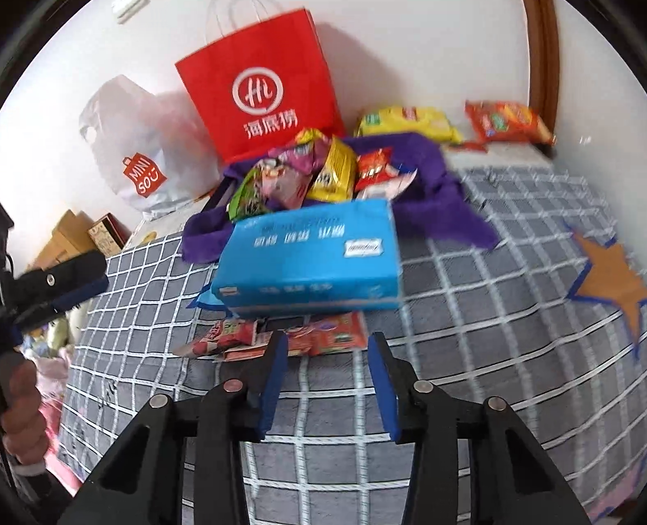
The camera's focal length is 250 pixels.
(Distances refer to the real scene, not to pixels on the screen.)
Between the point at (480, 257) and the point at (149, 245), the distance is 0.488 meters.
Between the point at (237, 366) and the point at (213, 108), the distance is 0.401 meters.
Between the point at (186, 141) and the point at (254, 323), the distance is 0.399 meters.
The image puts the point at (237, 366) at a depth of 0.205 meters.
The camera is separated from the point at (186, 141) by 0.389 meters.
